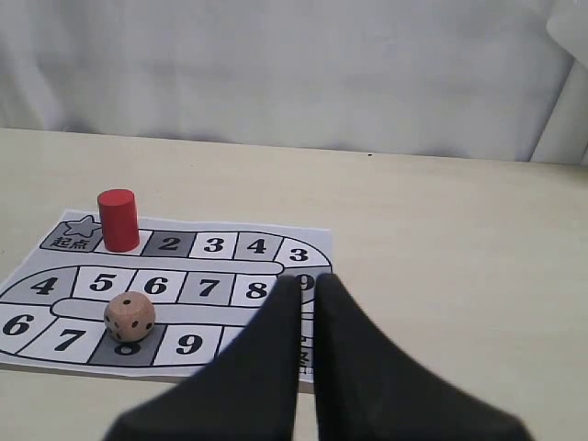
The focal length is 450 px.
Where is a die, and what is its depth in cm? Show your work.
Location: (130, 314)
Edges: (129, 291), (129, 342)
Size in pixels = 342 − 291 = 51 px
Physical size ≈ 3.9 cm
Depth = focal length × physical size / size in pixels = 450 × 3.9 / 51 = 34.4 cm
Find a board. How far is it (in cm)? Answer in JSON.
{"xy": [207, 276], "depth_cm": 43.4}
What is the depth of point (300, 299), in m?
0.103
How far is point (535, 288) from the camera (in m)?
0.457
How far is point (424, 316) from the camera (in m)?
0.410
